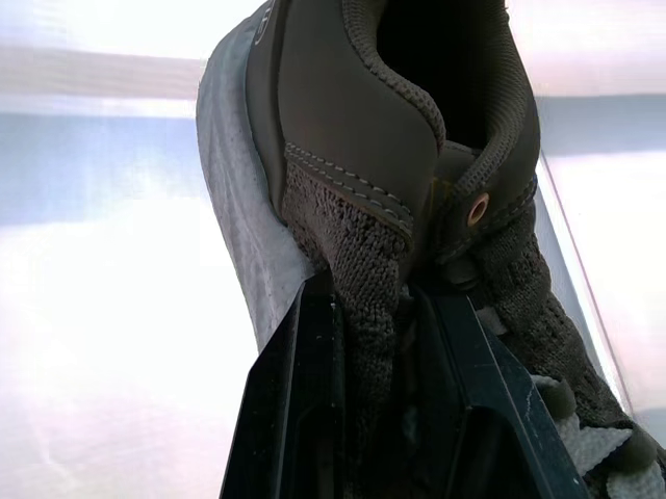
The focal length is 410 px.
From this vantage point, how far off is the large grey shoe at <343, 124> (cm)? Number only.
7.5
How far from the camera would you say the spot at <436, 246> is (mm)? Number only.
83
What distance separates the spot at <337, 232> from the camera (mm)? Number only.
77
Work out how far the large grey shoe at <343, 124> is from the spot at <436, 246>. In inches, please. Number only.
1.2
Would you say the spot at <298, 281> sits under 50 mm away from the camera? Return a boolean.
false
